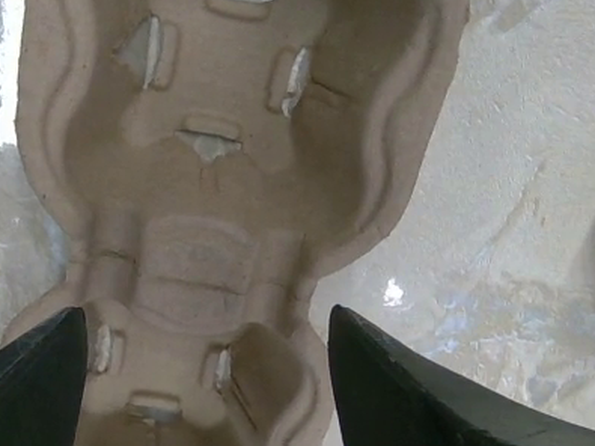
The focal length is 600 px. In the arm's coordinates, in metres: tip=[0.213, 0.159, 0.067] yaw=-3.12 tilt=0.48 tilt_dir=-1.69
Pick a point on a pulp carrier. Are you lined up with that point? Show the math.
Pulp carrier: at (231, 76)
Going straight down, the gripper lands at: (194, 231)
Error right in the image ≈ 0.011 m
Error up in the image ≈ 0.052 m
Image right, in the arm's axes = (cos(yaw), sin(yaw)) = (cos(-3.12), sin(-3.12)) = (-1.000, -0.022)
Image up, in the arm's axes = (-sin(yaw), cos(yaw)) = (0.022, -1.000)
Move = error right × image right + error up × image up = 0.011 × (-1.000, -0.022) + 0.052 × (0.022, -1.000) = (-0.010, -0.052) m
Goal = tip + move = (0.213, 0.159) + (-0.010, -0.052) = (0.203, 0.107) m
Distance to move = √((-0.010)² + (-0.052)²) = 0.053 m
Lined up (within 0.02 m)? 0.053 ≥ 0.02, so no
